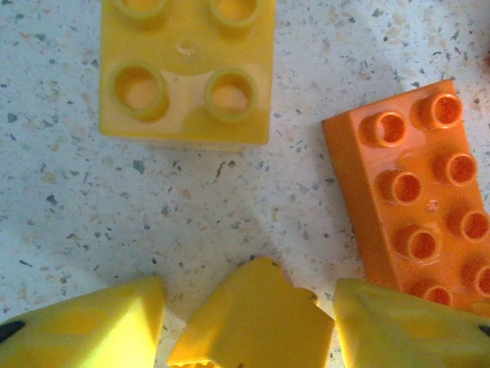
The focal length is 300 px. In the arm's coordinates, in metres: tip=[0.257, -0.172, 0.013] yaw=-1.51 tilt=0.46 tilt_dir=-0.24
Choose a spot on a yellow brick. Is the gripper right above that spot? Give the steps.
Yellow brick: pixel (257, 325)
Going straight down, the gripper lands at: (249, 293)
Error right in the image ≈ -0.001 m
Error up in the image ≈ -0.001 m
Image right, in the arm's axes = (cos(yaw), sin(yaw)) = (cos(-1.51), sin(-1.51)) = (0.061, -0.998)
Image up, in the arm's axes = (-sin(yaw), cos(yaw)) = (0.998, 0.061)
Move = error right · image right + error up · image up = -0.001 · (0.061, -0.998) + (-0.001) · (0.998, 0.061) = (-0.001, 0.001) m
Goal = tip + move = (0.257, -0.172) + (-0.001, 0.001) = (0.256, -0.171) m
Distance to move = √((-0.001)² + 0.001²) = 0.001 m
Lined up (within 0.02 m)? 0.001 < 0.02, so yes
